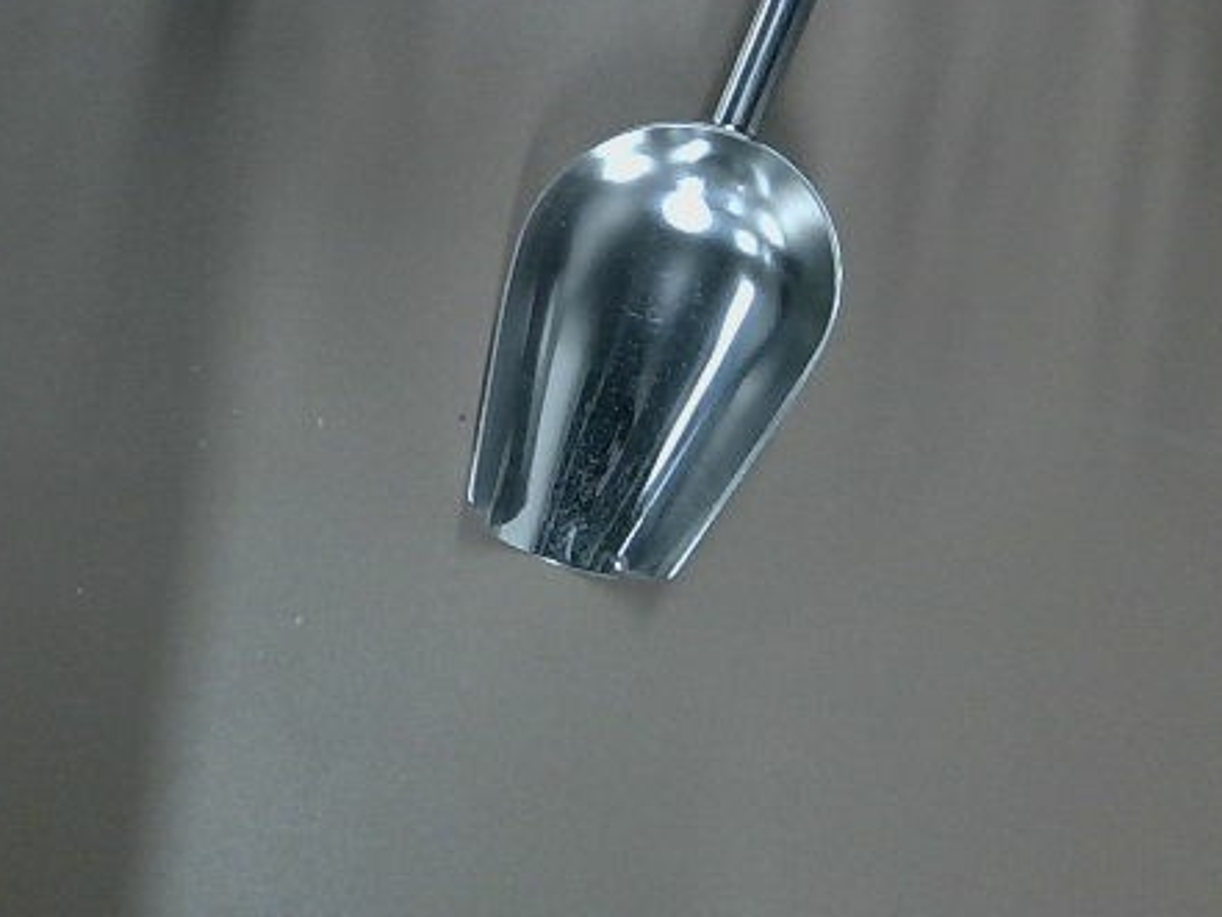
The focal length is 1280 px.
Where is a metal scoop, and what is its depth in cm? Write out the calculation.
Pixel: (666, 311)
Edges: (605, 144), (838, 261)
Size in pixels = √((838 - 605)² + (261 - 144)²) = 261 px
Physical size ≈ 7.7 cm
Distance from the camera = focal length × physical size / size in pixels = 1280 × 7.7 / 261 = 37.8 cm
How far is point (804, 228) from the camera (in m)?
0.375
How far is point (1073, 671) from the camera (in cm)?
42.6
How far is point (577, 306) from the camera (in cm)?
39.2
